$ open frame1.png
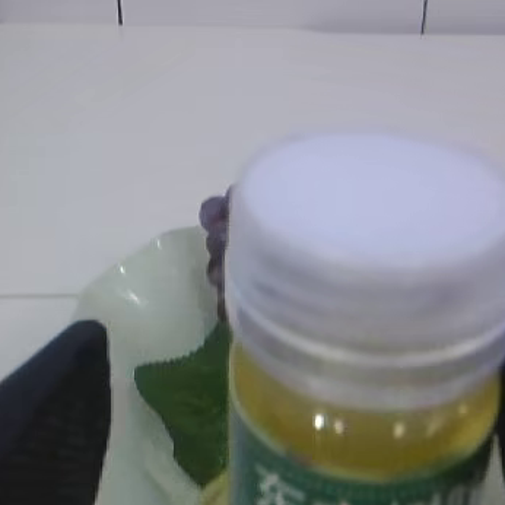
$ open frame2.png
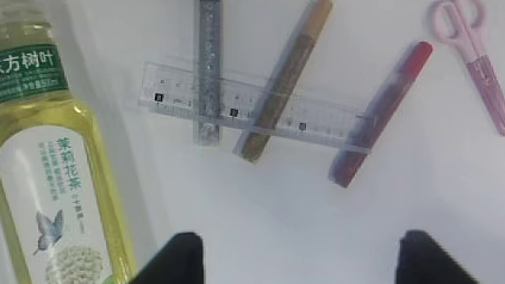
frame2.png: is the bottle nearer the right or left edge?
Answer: Left.
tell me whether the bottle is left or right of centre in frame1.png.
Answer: Right.
